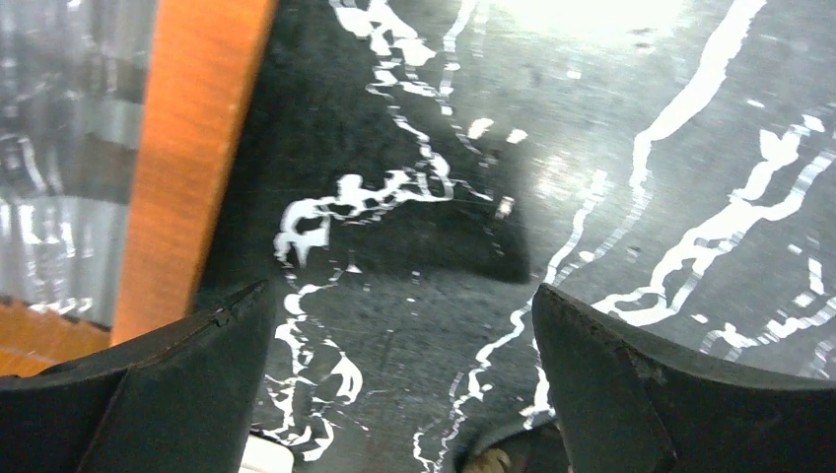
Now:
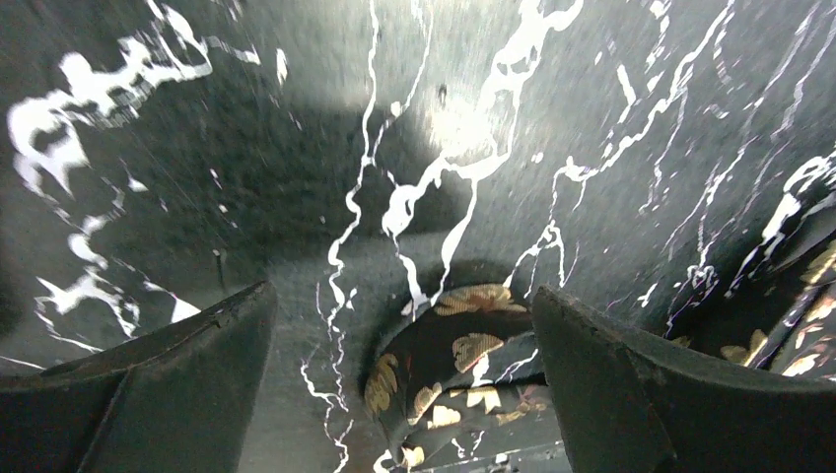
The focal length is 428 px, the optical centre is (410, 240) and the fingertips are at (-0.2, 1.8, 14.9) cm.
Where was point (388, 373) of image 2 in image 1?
[498, 468]
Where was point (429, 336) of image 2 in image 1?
[543, 446]
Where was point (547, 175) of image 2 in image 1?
[703, 332]
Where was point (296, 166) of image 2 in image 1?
[485, 283]
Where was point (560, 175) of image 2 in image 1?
[718, 338]
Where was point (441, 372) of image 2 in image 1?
out of view
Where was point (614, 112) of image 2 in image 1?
[791, 293]
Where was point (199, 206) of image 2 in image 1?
[393, 294]
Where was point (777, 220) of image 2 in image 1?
out of view
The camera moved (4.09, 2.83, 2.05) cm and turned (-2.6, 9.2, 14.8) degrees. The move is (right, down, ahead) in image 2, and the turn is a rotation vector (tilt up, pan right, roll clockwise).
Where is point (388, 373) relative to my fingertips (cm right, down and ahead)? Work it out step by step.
In image 1: (498, 468)
Lens distortion: small
Corrected for the turn = (498, 468) rotated by (2.6, -9.2, -14.8) degrees = (477, 418)
Parallax in x = 477 - 388 = 89 px
Pixels from centre = 477 - 410 = 67 px
Depth = (focal length * move right - pixels from centre * move ahead) / parallax = (428 * 4.09 - 67 * 2.05) / 89 = (1750.52 - 137.35) / 89 = 1613.17 / 89 = 18.1 cm
Right of the camera = (x - centre x) * depth / focal length = (388 - 410) * 18.1 / 428 = -0.9 cm
Down from the camera = (y - centre y) * depth / focal length = (373 - 240) * 18.1 / 428 = 5.6 cm
From the fingertips = (right, down, depth) - fingertips = (-0.9, 5.6, 18.1) - (-0.2, 1.8, 14.9) = (-0.7, 3.8, 3.2) cm
If I closed now, would that point be between the fingertips? no
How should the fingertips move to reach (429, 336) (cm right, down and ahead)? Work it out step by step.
In image 1: (543, 446)
Lens distortion: small
Corrected for the turn = (543, 446) rotated by (2.6, -9.2, -14.8) degrees = (512, 385)
Parallax in x = 512 - 429 = 83 px
Pixels from centre = 512 - 410 = 102 px
Depth = (focal length * move right - pixels from centre * move ahead) / parallax = (428 * 4.09 - 102 * 2.05) / 83 = (1750.52 - 209.1) / 83 = 1541.42 / 83 = 18.6 cm
Right of the camera = (x - centre x) * depth / focal length = (429 - 410) * 18.6 / 428 = 0.8 cm
Down from the camera = (y - centre y) * depth / focal length = (336 - 240) * 18.6 / 428 = 4.2 cm
From the fingertips = (right, down, depth) - fingertips = (0.8, 4.2, 18.6) - (-0.2, 1.8, 14.9) = (1.0, 2.4, 3.7) cm
If I closed now, would that point be between the fingertips? no
